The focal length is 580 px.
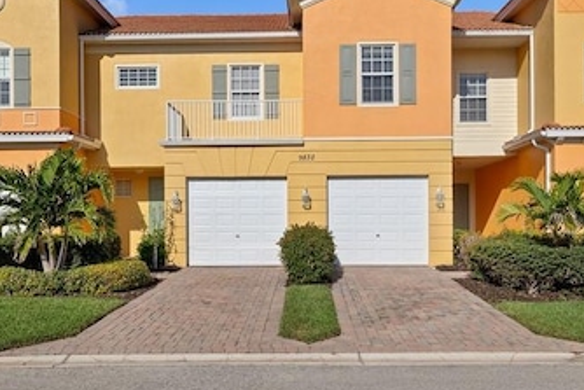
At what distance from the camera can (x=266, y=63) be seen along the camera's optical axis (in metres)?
17.4

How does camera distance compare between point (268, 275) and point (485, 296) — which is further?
point (268, 275)

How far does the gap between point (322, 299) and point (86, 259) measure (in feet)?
19.6

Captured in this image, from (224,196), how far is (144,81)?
4719 millimetres

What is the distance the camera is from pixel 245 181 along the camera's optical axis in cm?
1579

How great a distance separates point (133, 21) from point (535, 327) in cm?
1660

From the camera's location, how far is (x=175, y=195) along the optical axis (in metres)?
15.6

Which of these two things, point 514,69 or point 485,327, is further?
point 514,69

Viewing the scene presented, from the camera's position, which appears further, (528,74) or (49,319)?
(528,74)

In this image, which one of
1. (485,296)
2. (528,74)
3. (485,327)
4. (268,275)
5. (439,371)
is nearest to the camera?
(439,371)

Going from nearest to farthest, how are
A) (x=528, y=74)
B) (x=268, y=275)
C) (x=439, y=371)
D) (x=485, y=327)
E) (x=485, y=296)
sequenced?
(x=439, y=371)
(x=485, y=327)
(x=485, y=296)
(x=268, y=275)
(x=528, y=74)

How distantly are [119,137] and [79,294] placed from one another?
754cm

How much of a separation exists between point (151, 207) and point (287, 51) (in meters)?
6.32

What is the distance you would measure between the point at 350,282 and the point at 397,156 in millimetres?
4485

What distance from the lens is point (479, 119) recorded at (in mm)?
17781

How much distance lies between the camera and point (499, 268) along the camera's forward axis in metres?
11.2

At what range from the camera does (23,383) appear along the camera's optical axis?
5803 mm

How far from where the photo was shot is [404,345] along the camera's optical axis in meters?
7.29

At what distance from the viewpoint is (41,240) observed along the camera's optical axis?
1184 cm

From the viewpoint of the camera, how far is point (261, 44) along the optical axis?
17372mm

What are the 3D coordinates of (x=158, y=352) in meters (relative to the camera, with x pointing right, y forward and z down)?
(-1.63, 7.02, 1.93)

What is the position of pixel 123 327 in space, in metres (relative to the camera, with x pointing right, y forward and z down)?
(-2.44, 8.34, 1.93)

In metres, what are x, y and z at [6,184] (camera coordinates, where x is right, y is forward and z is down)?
(-5.73, 11.76, -0.19)
